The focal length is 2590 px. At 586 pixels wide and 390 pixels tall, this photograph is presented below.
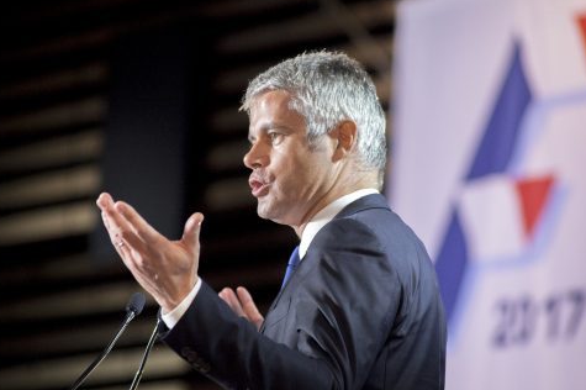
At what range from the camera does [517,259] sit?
9615 millimetres

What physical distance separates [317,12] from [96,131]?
205cm

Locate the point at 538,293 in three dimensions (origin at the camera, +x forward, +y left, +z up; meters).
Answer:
(9.35, -0.89, -0.35)

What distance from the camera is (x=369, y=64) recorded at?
13014 mm

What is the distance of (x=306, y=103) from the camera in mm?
5298

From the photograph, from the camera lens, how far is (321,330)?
439cm

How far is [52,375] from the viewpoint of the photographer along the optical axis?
14.6m

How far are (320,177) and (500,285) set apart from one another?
176 inches

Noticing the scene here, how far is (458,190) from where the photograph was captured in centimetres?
1014

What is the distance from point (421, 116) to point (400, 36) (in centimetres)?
60

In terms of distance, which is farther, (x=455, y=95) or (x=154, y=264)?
(x=455, y=95)

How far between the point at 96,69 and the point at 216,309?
11112 mm

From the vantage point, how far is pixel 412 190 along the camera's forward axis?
33.9ft

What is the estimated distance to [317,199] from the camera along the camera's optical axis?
5238 mm

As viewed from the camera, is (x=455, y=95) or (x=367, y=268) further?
(x=455, y=95)

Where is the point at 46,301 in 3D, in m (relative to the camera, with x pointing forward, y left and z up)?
(14.87, 1.42, -0.61)

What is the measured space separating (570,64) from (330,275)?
5.37 m

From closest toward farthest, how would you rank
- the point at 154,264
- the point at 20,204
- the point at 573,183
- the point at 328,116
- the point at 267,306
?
the point at 154,264, the point at 328,116, the point at 573,183, the point at 267,306, the point at 20,204

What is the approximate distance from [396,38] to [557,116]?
1704 mm

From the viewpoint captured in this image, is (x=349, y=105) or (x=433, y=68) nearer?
(x=349, y=105)

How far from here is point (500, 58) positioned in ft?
33.4

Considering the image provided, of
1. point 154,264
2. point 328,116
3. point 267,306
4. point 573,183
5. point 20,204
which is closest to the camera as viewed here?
point 154,264

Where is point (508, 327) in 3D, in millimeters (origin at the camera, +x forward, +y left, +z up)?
(9466, -791, -486)
